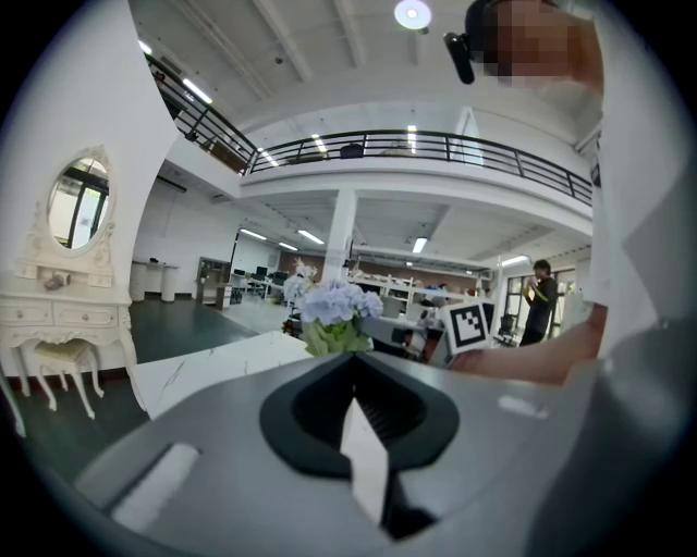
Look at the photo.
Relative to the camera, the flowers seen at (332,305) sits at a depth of 0.24 meters.
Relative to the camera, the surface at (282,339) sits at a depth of 0.78 meters.
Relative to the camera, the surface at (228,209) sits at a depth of 3.76 meters.
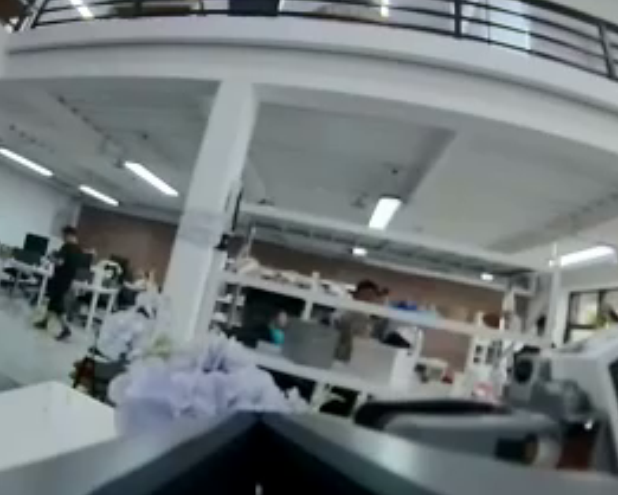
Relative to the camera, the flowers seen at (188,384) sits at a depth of 0.19 meters.
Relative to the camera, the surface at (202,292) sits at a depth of 1.98 meters.
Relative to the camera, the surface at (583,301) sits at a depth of 6.46 meters.
